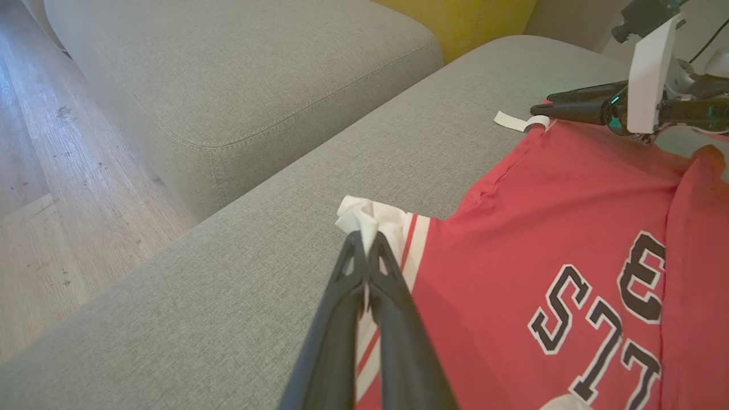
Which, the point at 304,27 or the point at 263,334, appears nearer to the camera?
the point at 263,334

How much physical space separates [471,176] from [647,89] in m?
0.151

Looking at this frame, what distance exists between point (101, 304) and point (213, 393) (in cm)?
12.8

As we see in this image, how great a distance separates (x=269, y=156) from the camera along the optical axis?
385 millimetres

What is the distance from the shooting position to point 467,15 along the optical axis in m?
0.561

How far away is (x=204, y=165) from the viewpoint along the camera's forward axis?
365mm

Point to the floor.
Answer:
(35,171)

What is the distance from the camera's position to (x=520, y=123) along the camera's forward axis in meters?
0.310

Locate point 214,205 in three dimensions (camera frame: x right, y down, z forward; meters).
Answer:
(-0.213, -0.017, 0.395)

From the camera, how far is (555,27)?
695 mm

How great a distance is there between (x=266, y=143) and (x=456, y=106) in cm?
25.2

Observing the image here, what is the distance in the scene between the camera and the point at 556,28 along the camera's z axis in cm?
69.5

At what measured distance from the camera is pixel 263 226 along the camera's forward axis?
0.792ft

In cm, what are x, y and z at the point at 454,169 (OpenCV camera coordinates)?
(8.6, -4.6, 26.7)

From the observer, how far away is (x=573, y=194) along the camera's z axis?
0.234m

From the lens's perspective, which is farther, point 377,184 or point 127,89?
point 127,89

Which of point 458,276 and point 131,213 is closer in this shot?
point 458,276

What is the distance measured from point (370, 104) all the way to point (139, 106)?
353 millimetres
